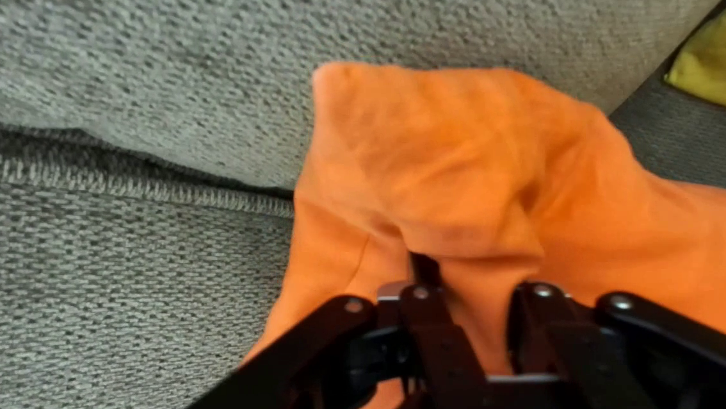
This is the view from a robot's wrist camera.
Find out if the surface at x=89, y=256 is farther than 38cm from the camera
A) No
B) Yes
A
how far away is the surface at x=477, y=33 from the orange pillow at x=435, y=149
A) 1.0cm
B) 4.2cm
C) 2.1cm
B
please estimate depth for the surface at x=143, y=284
A) 24.1cm
B) 12.1cm
C) 8.6cm
D) 17.1cm
D
Which lies at a shorter distance from the camera: the surface at x=590, y=315 or the surface at x=477, y=33?
A) the surface at x=477, y=33
B) the surface at x=590, y=315
B
